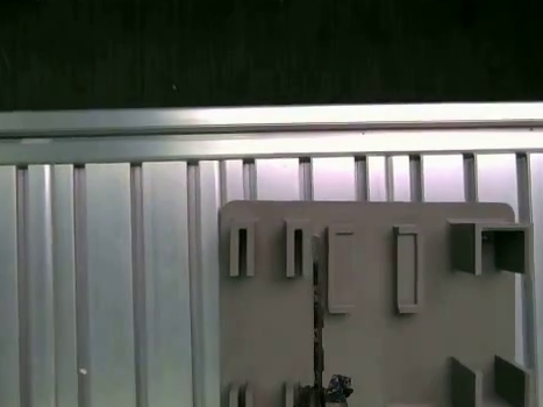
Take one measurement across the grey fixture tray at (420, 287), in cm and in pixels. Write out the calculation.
True span ≈ 20.6 cm
Edge pixels: (221, 329), (514, 332)
Span in the image = √((514 - 221)² + (332 - 329)²) = 293 px
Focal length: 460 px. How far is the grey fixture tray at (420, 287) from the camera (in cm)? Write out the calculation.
Depth = focal length · true span / span in the image = 460 · 20.6 / 293 = 32.3 cm
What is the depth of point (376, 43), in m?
1.161
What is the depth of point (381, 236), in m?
0.321
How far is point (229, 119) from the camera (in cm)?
32.5
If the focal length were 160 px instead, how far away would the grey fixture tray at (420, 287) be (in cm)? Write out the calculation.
Depth = focal length · true span / span in the image = 160 · 20.6 / 293 = 11.2 cm
